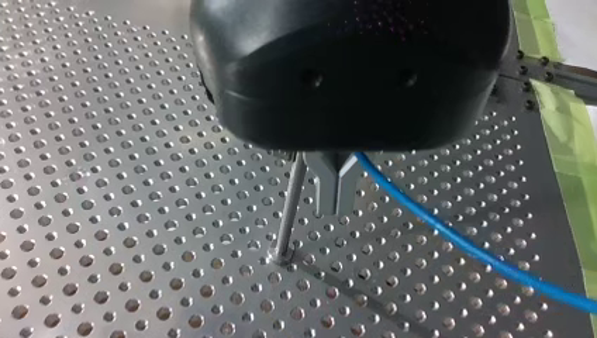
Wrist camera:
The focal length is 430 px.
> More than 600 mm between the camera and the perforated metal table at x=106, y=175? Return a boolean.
False
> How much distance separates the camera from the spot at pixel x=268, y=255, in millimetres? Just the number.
299
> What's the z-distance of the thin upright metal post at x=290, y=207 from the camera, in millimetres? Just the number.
252
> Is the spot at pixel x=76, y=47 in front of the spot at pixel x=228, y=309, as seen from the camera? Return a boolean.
False
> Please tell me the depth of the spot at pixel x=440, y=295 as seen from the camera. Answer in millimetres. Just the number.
299
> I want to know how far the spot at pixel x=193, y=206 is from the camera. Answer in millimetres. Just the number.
315
